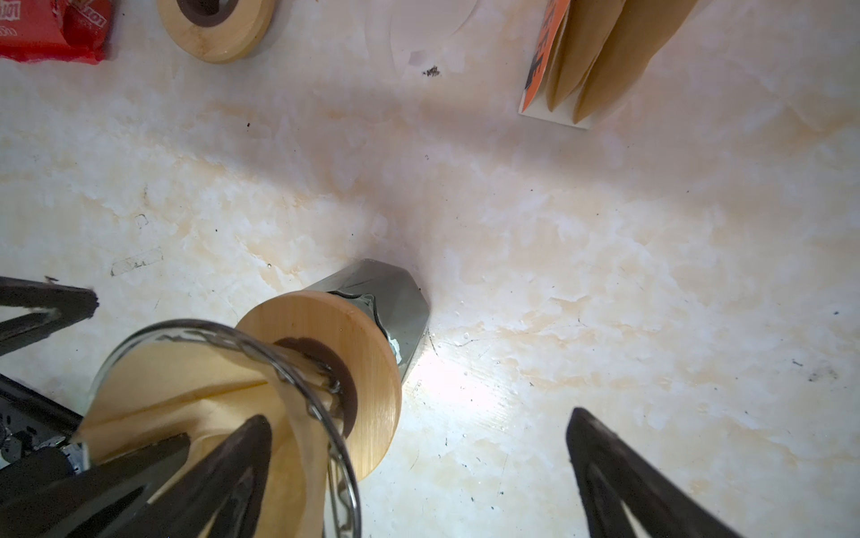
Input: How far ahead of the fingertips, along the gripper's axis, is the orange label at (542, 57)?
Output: 15.7 centimeters
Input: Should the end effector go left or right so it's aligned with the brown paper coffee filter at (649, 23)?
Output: Right
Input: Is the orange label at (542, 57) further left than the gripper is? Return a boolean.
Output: False
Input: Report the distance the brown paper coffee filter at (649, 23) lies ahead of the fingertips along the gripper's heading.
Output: 11.8 centimeters
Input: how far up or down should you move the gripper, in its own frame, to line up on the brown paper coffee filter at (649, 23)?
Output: 11.6 centimeters up
